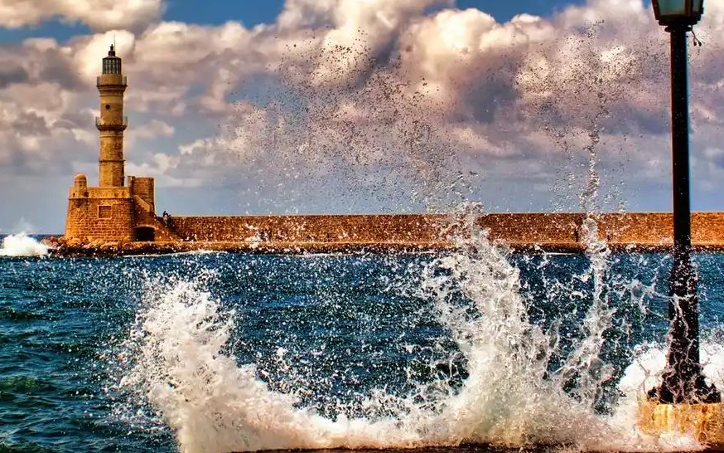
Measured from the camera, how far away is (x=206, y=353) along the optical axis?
1023 cm

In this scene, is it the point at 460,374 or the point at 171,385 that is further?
the point at 460,374

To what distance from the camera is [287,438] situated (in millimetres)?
9986

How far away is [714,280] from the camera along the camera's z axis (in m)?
52.0

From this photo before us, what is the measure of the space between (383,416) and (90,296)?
28.8 m

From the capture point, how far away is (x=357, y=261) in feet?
264

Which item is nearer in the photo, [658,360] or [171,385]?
[171,385]

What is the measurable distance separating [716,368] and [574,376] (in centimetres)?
605

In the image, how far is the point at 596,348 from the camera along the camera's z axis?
38.3ft

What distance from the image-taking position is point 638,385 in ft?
36.9

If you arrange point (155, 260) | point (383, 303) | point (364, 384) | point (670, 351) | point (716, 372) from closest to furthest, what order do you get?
point (670, 351) < point (716, 372) < point (364, 384) < point (383, 303) < point (155, 260)

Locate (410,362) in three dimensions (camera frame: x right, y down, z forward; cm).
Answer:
(76, 218, 2118)

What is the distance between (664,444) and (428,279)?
275 inches

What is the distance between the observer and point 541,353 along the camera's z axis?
20.6 meters

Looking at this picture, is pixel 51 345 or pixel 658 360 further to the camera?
pixel 51 345

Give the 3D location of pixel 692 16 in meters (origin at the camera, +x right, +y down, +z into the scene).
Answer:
(2.30, -1.48, 9.21)

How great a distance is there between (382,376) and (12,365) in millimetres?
6066

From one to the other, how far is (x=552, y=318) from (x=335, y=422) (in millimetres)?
23436

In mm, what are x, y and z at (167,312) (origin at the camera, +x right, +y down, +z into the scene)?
(-1656, 733, 10900)

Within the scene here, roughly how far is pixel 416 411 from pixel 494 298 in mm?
1147

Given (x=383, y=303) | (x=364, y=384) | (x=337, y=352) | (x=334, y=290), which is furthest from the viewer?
(x=334, y=290)

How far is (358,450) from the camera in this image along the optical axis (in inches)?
364

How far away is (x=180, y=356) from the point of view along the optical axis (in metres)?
10.3
